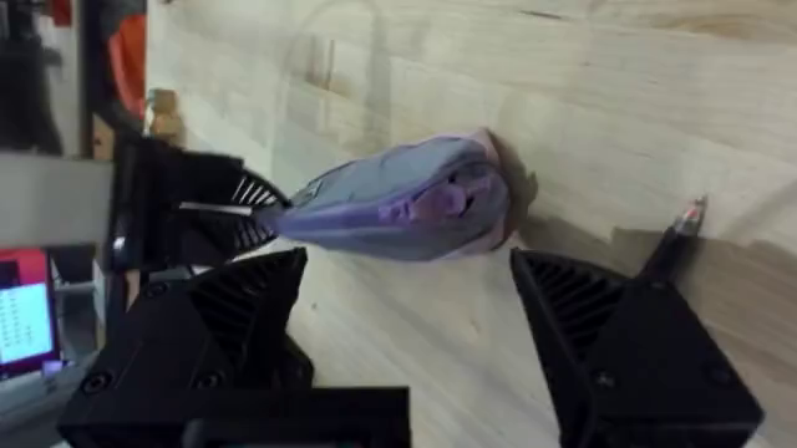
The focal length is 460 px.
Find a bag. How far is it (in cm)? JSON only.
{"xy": [399, 204], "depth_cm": 24.9}
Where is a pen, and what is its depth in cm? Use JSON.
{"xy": [680, 230], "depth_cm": 22.5}
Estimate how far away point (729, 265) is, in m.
0.22
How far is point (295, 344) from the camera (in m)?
0.53
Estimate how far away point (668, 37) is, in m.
0.23
